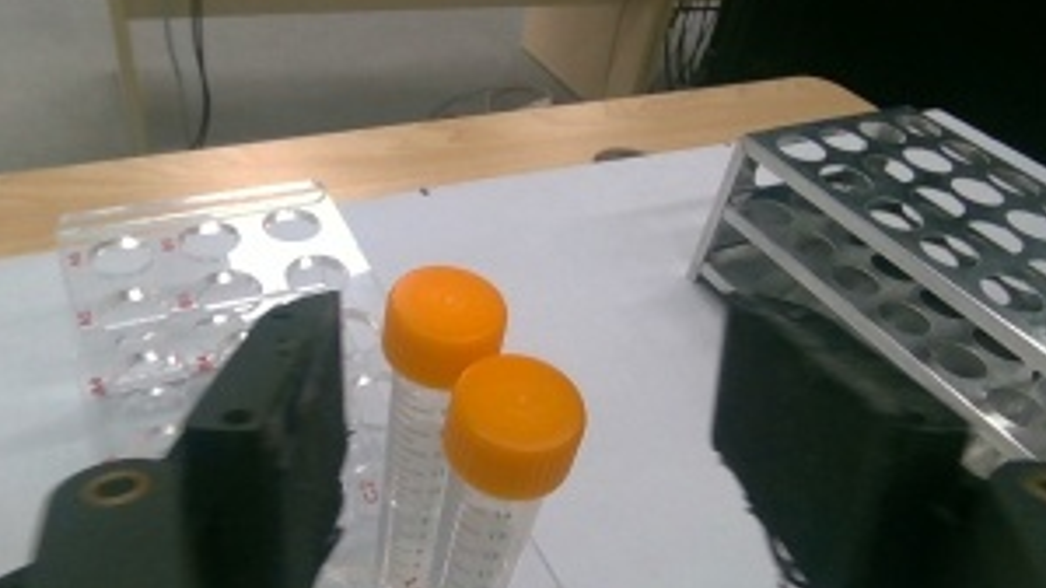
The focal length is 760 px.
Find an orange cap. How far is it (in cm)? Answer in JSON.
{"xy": [512, 425], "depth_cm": 11.1}
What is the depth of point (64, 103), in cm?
177.6
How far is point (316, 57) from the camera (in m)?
2.09
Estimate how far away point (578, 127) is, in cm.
49.1
